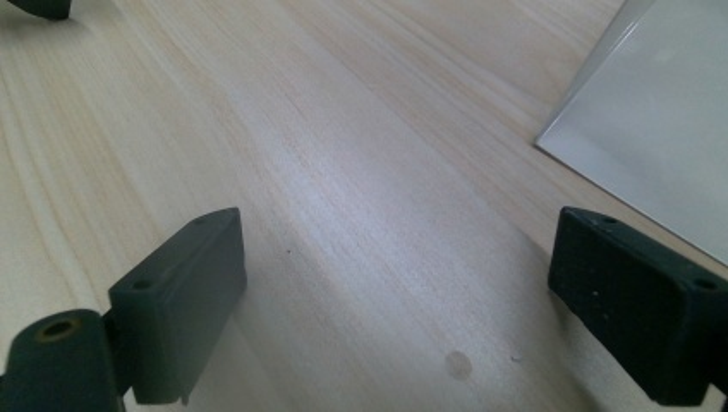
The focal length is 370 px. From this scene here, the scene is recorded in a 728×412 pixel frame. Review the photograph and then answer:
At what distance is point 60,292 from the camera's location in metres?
0.101

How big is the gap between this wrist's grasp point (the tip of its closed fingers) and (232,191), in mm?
51

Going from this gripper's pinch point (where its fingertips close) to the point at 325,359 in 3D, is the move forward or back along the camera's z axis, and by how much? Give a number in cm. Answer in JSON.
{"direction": "back", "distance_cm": 1.9}

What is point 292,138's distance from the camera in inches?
4.90

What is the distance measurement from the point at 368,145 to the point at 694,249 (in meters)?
0.099

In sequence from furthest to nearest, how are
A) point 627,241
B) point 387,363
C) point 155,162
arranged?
point 155,162, point 387,363, point 627,241

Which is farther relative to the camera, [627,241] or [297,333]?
[297,333]

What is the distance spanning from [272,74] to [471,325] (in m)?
0.109

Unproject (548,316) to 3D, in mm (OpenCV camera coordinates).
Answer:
(48, 29, 97)

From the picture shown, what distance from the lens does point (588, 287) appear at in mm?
77

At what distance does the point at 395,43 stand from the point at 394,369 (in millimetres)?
116

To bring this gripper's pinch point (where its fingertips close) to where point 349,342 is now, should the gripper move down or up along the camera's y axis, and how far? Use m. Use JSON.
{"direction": "down", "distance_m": 0.028}

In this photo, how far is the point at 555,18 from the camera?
15.0 centimetres

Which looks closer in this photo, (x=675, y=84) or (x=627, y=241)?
(x=627, y=241)

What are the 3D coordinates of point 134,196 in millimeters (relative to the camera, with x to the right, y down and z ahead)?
(-71, -3, 115)

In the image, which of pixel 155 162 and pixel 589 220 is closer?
pixel 589 220

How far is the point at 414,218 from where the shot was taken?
4.34 inches

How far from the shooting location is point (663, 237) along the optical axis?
0.348 ft

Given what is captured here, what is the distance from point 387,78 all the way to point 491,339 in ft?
0.307

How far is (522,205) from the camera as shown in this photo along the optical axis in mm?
112

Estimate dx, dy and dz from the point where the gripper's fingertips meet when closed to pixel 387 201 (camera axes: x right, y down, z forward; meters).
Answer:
(-0.002, -0.008, 0.001)

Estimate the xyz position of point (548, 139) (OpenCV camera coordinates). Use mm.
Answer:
(60, -21, 121)

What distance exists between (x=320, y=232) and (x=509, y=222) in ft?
0.182

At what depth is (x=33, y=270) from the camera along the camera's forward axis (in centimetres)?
10.4

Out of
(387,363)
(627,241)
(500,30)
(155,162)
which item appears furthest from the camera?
(500,30)

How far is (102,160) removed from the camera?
122 millimetres

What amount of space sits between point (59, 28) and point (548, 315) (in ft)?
0.681
